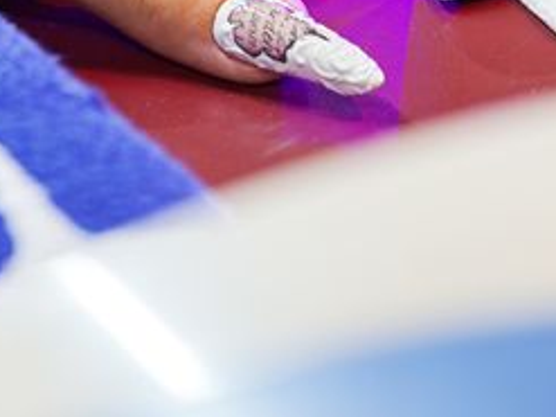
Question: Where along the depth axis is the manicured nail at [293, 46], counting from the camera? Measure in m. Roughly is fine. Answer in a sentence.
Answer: The estimated depth of the manicured nail at [293, 46] from the camera is 0.37 metres.

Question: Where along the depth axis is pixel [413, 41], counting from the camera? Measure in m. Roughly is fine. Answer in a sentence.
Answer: The estimated depth of pixel [413, 41] from the camera is 0.40 metres.

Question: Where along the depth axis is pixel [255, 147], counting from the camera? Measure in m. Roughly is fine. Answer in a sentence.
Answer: The estimated depth of pixel [255, 147] from the camera is 0.37 metres.

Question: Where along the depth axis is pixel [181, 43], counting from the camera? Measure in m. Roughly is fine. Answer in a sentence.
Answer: The estimated depth of pixel [181, 43] from the camera is 0.38 metres.

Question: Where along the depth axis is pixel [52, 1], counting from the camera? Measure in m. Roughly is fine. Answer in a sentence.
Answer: The estimated depth of pixel [52, 1] from the camera is 0.40 metres.

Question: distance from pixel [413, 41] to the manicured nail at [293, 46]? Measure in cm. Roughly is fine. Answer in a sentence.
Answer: The distance from pixel [413, 41] to the manicured nail at [293, 46] is 3 centimetres.

